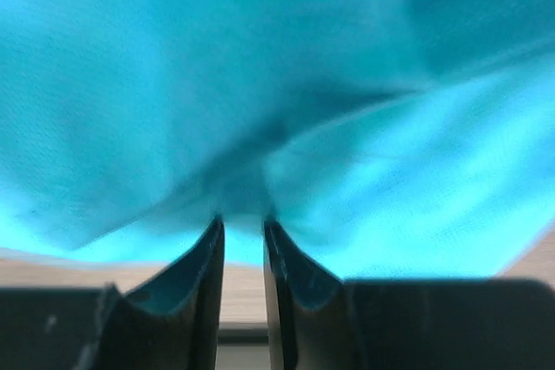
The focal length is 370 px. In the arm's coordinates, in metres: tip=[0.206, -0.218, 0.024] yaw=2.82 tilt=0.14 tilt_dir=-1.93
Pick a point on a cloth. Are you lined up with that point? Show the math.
Cloth: at (363, 99)
Where the gripper would land: (246, 224)
Gap right in the image ~ 0.035 m
Gap up in the image ~ 0.059 m
Image right, in the arm's axes = (cos(yaw), sin(yaw)) = (cos(2.82), sin(2.82)) = (-0.949, 0.316)
Image up, in the arm's axes = (-sin(yaw), cos(yaw)) = (-0.316, -0.949)
Move = gap right * image right + gap up * image up = 0.035 * (-0.949, 0.316) + 0.059 * (-0.316, -0.949) = (-0.052, -0.045) m
Target = tip + move = (0.206, -0.218) + (-0.052, -0.045) = (0.154, -0.263) m
Distance to move = sqrt((-0.052)**2 + (-0.045)**2) = 0.069 m
Lined up (within 0.02 m)? 0.069 >= 0.02, so no
